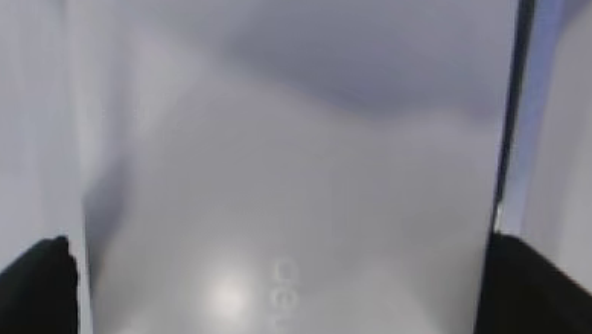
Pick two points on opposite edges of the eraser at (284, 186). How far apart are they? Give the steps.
Real span ≈ 6.0 cm
Endpoints: (84, 186), (493, 186)
Apparent span = 493 − 84 = 409 px
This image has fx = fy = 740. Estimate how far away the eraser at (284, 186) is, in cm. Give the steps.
Distance = focal length × real span ÷ apparent span = 740 × 6.0 ÷ 409 = 10.9 cm
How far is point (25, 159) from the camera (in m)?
0.15
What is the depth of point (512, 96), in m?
0.13
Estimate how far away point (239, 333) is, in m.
0.12
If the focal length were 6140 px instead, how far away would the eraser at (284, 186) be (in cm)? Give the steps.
Distance = focal length × real span ÷ apparent span = 6140 × 6.0 ÷ 409 = 90.1 cm
